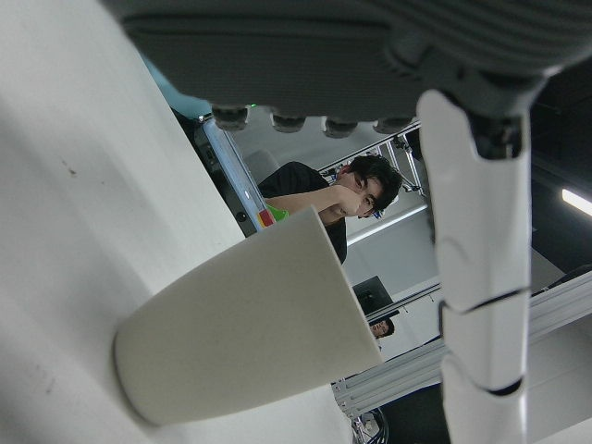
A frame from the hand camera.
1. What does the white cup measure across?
0.062 meters.
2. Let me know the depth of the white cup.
0.157 meters.
